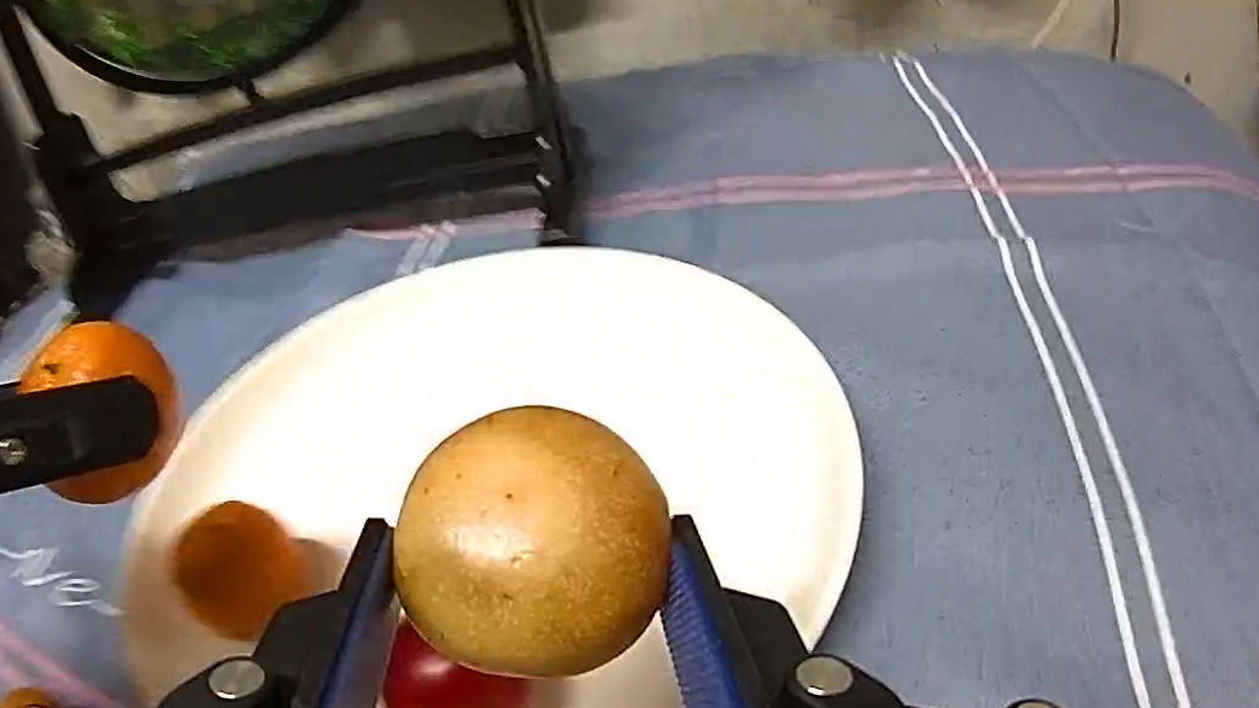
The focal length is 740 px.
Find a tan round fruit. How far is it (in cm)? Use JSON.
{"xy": [533, 539], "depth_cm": 10.5}
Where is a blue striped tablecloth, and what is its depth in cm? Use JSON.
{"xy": [1148, 407], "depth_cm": 19.7}
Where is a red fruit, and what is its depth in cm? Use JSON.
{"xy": [455, 696], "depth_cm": 16.6}
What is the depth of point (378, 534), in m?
0.115
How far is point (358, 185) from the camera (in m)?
0.428
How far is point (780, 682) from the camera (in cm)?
7.8
